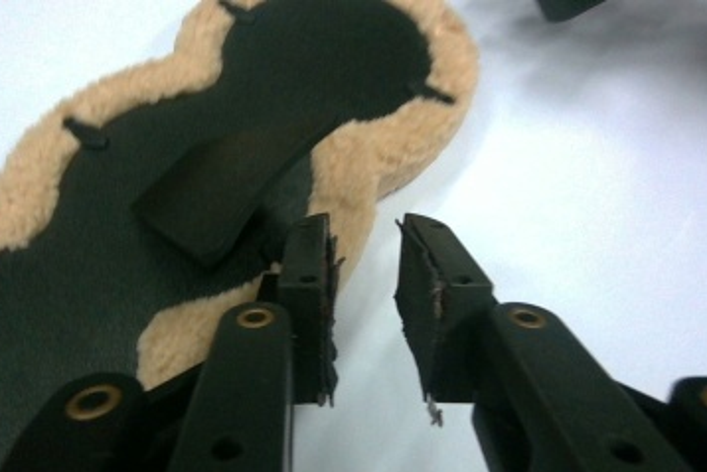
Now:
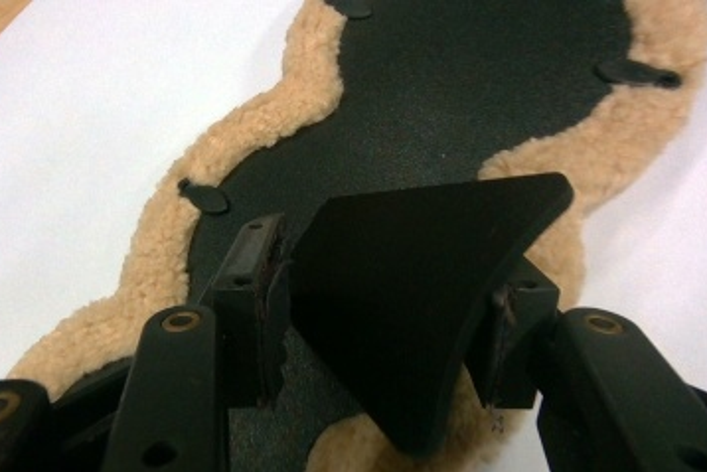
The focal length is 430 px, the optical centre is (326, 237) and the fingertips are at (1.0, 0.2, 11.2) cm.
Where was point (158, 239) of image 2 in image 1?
[35, 159]
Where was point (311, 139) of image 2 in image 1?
[188, 103]
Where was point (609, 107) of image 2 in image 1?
[407, 109]
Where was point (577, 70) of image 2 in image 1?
[392, 84]
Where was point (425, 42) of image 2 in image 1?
[291, 48]
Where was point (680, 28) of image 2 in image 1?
[457, 69]
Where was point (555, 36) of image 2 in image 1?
[382, 60]
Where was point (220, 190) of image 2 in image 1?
[102, 130]
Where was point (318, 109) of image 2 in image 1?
[198, 80]
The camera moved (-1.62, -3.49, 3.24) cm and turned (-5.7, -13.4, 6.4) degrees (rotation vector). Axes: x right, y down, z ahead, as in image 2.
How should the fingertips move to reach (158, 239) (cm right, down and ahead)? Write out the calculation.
Same point in image 1: (35, 159)
Lens distortion: small
Without the rotation = (35, 159) rotated by (5.7, 13.4, -6.4) degrees = (152, 151)
Disparity in y = 151 - 239 = -88 px
Pixels from centre = 151 - 237 = -86 px
Depth = (focal length * move down - pixels from centre * move ahead) / disparity = (430 * (-3.49) - (-86) * 3.24) / (-88) = (-1500.7 - (-278.64)) / (-88) = -1222.06 / (-88) = 13.9 cm
Right of the camera = (x - centre x) * depth / focal length = (158 - 326) * 13.9 / 430 = -5.4 cm
Down from the camera = (y - centre y) * depth / focal length = (239 - 237) * 13.9 / 430 = 0.1 cm
Offset = (right, down, depth) - fingertips = (-5.4, 0.1, 13.9) - (1.0, 0.2, 11.2) = (-6.4, -0.1, 2.7) cm
Is that point where the fingertips would close? no
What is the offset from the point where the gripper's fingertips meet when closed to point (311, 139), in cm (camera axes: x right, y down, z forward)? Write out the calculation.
Same point in image 1: (188, 103)
Lens distortion: small
Without the rotation = (188, 103) rotated by (5.7, 13.4, -6.4) degrees = (274, 73)
Disparity in y = 73 - 139 = -66 px
Pixels from centre = 73 - 237 = -164 px
Depth = (focal length * move down - pixels from centre * move ahead) / disparity = (430 * (-3.49) - (-164) * 3.24) / (-66) = (-1500.7 - (-531.36)) / (-66) = -969.34 / (-66) = 14.7 cm
Right of the camera = (x - centre x) * depth / focal length = (311 - 326) * 14.7 / 430 = -0.5 cm
Down from the camera = (y - centre y) * depth / focal length = (139 - 237) * 14.7 / 430 = -3.4 cm
Offset = (right, down, depth) - fingertips = (-0.5, -3.4, 14.7) - (1.0, 0.2, 11.2) = (-1.5, -3.6, 3.5) cm
Is that point where the fingertips would close? no
